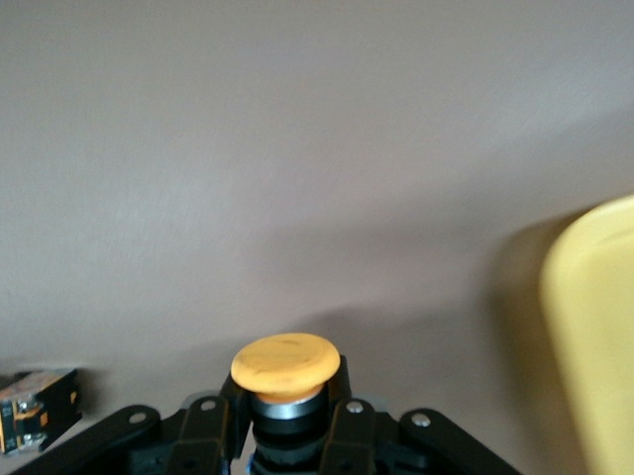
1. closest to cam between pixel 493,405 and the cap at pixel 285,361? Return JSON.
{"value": "cap at pixel 285,361"}
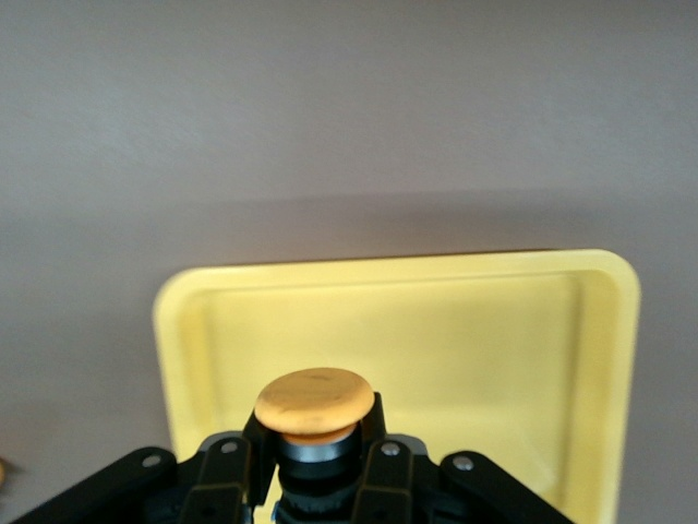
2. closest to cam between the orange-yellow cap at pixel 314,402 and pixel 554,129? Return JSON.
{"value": "orange-yellow cap at pixel 314,402"}
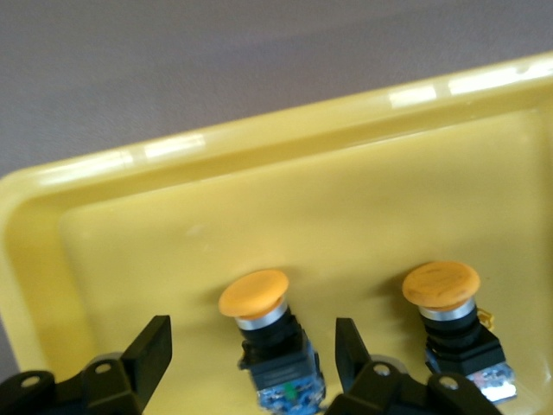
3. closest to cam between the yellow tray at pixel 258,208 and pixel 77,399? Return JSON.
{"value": "pixel 77,399"}
